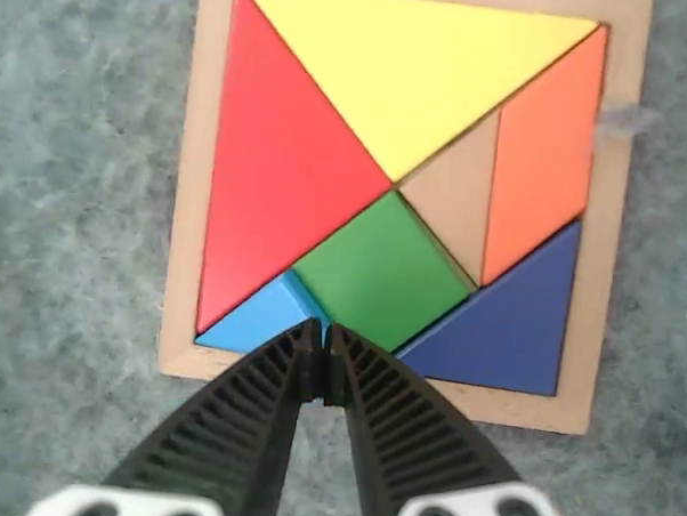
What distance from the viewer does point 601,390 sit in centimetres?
15.2

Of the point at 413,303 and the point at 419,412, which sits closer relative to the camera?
the point at 419,412

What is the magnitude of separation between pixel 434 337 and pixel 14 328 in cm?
13.1

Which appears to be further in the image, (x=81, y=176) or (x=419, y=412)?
(x=81, y=176)

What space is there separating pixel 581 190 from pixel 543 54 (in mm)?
40

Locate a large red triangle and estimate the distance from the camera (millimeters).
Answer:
(277, 187), 155 millimeters

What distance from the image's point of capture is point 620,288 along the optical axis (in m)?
0.151

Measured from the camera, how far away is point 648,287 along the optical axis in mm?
150

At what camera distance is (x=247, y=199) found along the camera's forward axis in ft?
0.511

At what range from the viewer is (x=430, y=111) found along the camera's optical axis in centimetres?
14.9

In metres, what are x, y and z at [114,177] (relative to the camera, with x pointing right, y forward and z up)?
(-0.070, 0.162, 0.025)

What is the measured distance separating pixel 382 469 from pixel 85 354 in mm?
118

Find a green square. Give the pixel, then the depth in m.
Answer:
(380, 268), 0.152 m

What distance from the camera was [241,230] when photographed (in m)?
0.156

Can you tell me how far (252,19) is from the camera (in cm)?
15.3

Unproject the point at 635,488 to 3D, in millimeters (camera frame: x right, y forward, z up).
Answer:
(87, 151, -68)

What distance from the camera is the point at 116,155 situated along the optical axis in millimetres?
162

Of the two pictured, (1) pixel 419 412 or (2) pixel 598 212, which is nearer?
(1) pixel 419 412

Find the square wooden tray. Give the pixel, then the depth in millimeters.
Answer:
[607, 210], 146 millimeters

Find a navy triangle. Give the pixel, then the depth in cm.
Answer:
[506,325], 15.0 cm

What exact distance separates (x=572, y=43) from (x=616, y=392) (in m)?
0.102

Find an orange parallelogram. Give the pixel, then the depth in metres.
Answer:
[546, 166], 0.147 metres

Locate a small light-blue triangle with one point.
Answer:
(266, 317)
